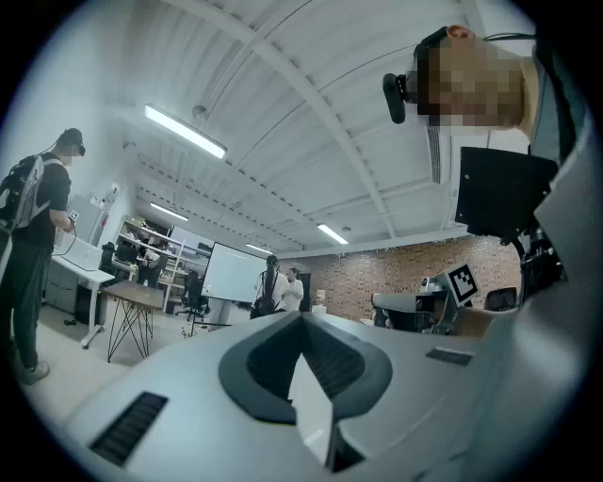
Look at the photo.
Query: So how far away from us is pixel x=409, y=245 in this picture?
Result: 3.81 meters.
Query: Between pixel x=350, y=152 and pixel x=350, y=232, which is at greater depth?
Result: Pixel x=350, y=232.
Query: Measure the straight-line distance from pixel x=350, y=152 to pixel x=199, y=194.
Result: 4.11 meters.
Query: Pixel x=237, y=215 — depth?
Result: 4.53 meters.
